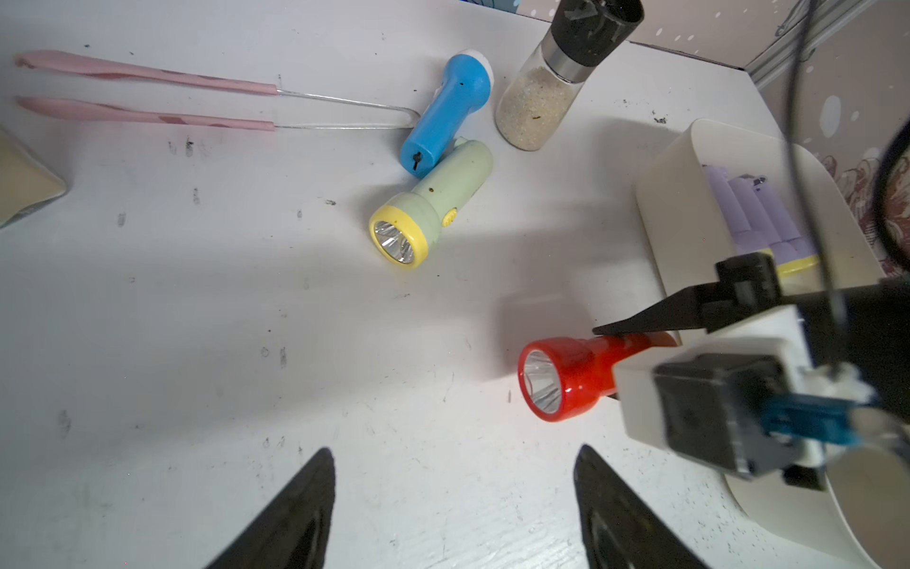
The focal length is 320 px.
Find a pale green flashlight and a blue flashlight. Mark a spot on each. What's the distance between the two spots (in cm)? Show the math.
Pale green flashlight: pixel (409, 222), depth ≈ 20.7 cm
Blue flashlight: pixel (462, 93), depth ≈ 27.3 cm
Difference across the image ≈ 11.9 cm
Depth difference = 27.3 - 20.7 = 6.6 cm
Distance = sqrt(difference across the image^2 + depth difference^2) = sqrt(11.9^2 + 6.6^2) = 13.6 cm
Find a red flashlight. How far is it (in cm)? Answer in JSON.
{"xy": [564, 366], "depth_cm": 18.5}
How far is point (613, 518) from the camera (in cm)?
7.2
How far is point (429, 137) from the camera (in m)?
0.249
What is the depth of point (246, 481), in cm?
17.3
